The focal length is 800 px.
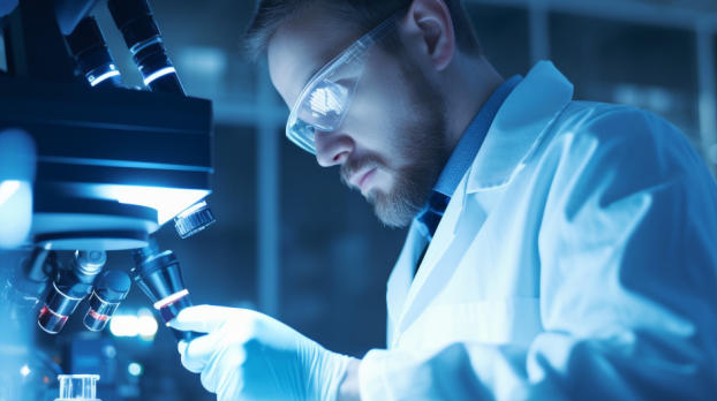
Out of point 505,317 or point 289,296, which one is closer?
point 505,317

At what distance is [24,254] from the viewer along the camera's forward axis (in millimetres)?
871

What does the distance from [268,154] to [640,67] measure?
2.26 m

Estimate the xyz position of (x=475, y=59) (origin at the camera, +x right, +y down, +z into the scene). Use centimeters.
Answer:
(22, -27, 157)

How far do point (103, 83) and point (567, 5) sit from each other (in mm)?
3822

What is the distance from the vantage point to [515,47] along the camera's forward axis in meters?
4.40

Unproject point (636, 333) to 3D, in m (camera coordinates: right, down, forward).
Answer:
(0.31, 0.15, 0.89)

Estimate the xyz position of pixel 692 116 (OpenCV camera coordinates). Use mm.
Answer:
(1837, -458, 4510)

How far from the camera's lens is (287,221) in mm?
3932

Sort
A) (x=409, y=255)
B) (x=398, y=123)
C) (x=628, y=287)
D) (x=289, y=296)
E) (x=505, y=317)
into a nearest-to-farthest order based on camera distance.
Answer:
(x=628, y=287) → (x=505, y=317) → (x=398, y=123) → (x=409, y=255) → (x=289, y=296)

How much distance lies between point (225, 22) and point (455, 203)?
10.0 feet

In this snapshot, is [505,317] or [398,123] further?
[398,123]

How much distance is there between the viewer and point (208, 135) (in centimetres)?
86

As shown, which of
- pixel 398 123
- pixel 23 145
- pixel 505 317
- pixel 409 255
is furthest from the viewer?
pixel 409 255

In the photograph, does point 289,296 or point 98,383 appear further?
point 289,296

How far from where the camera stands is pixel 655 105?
4472mm

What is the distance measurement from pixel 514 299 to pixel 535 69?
515 mm

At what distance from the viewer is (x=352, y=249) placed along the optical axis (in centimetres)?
403

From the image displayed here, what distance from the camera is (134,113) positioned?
0.82 m

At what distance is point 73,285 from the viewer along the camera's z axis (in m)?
0.94

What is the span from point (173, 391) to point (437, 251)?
2.32m

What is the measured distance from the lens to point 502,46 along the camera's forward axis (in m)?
4.45

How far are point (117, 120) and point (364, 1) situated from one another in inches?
27.9
